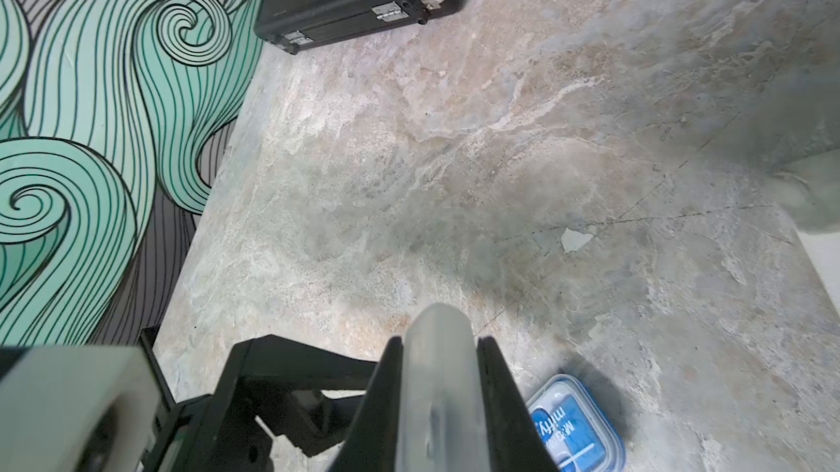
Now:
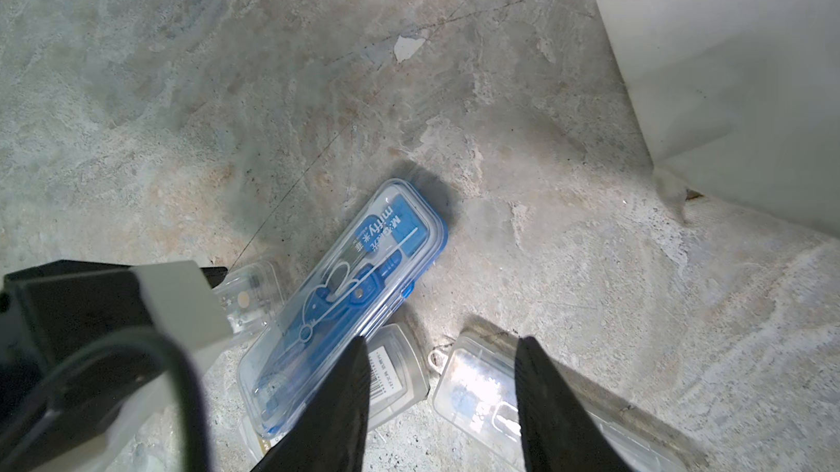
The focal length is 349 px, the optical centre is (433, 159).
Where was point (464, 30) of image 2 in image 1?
[635, 233]
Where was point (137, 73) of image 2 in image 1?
[342, 221]
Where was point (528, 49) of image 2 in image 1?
[711, 265]
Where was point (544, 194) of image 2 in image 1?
[744, 435]
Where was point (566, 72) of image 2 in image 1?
[762, 298]
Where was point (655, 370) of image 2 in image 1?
out of view
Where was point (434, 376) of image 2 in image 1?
out of view
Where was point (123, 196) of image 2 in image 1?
[319, 319]
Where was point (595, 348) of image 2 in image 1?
out of view
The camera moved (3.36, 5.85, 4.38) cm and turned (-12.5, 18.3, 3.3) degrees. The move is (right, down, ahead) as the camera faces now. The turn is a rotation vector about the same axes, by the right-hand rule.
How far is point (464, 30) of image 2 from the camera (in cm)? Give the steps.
Same point in image 1: (635, 233)
Lens distortion: small, but non-square pixels can throw off triangulation
Estimated depth ≈ 21.0 cm
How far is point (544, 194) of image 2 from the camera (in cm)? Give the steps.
Same point in image 1: (744, 435)
Lens distortion: small, but non-square pixels can throw off triangulation
Estimated depth ≈ 19.4 cm
